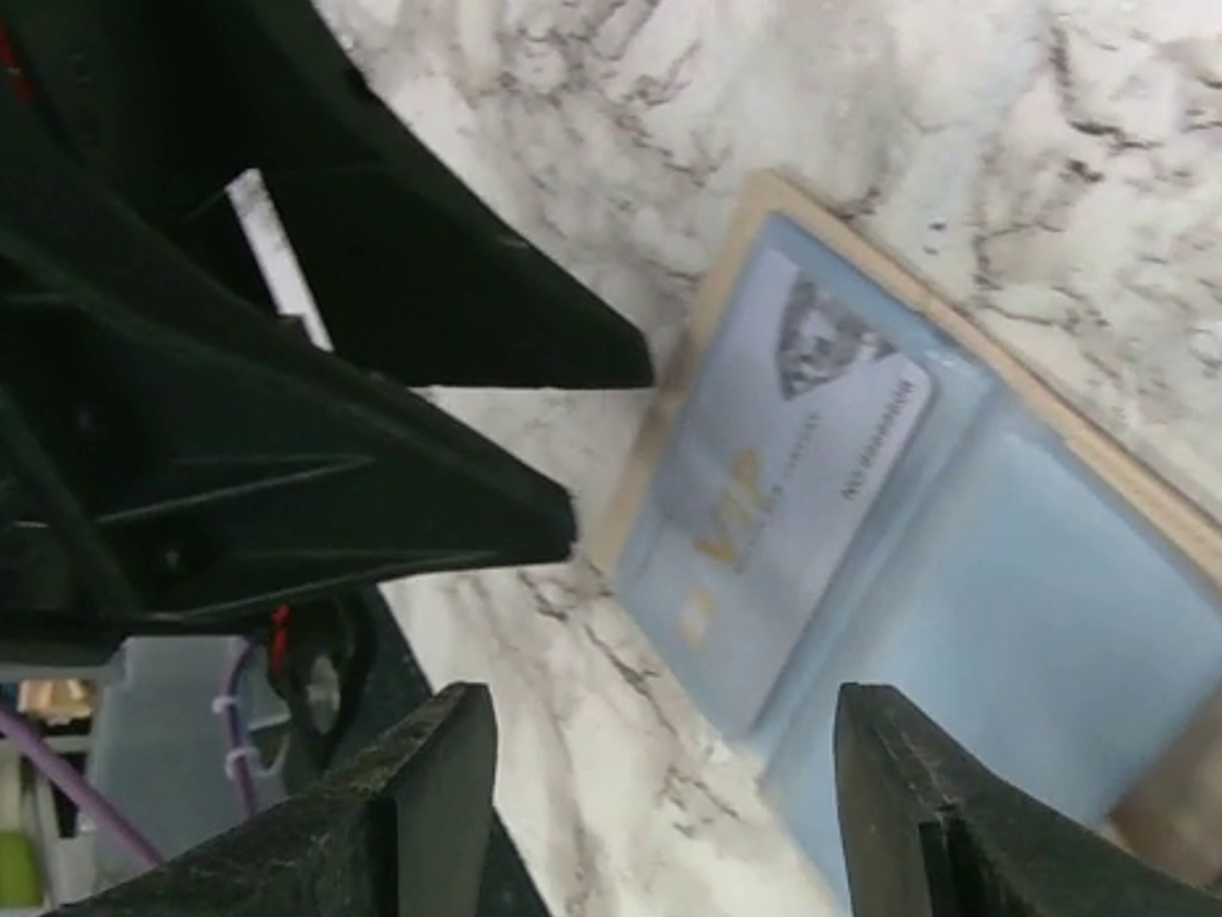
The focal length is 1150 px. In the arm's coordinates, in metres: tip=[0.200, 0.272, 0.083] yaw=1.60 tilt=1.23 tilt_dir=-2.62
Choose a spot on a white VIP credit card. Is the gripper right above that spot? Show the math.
White VIP credit card: at (807, 401)
Going straight down, the gripper lands at: (973, 696)
Error right in the image ≈ -0.036 m
Error up in the image ≈ 0.056 m
Image right, in the arm's axes = (cos(yaw), sin(yaw)) = (cos(1.60), sin(1.60)) = (-0.029, 1.000)
Image up, in the arm's axes = (-sin(yaw), cos(yaw)) = (-1.000, -0.029)
Move = error right × image right + error up × image up = -0.036 × (-0.029, 1.000) + 0.056 × (-1.000, -0.029) = (-0.055, -0.038) m
Goal = tip + move = (0.200, 0.272) + (-0.055, -0.038) = (0.145, 0.234) m
Length of the move = √((-0.055)² + (-0.038)²) = 0.067 m
Lined up (within 0.02 m)? 0.067 ≥ 0.02, so no
